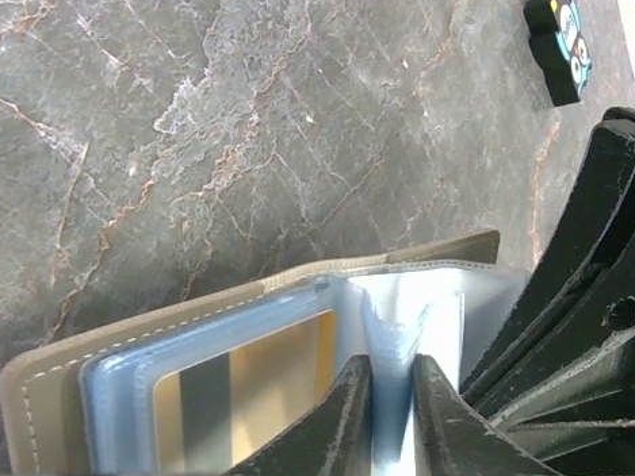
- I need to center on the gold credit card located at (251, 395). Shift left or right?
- left
